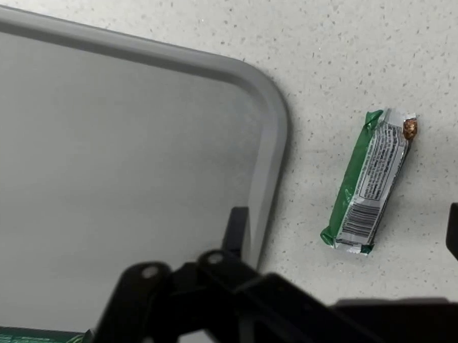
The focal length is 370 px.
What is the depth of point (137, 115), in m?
0.31
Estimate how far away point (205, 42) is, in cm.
29.4
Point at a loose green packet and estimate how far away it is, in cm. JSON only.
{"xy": [367, 185], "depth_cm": 30.9}
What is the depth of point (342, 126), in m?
0.32
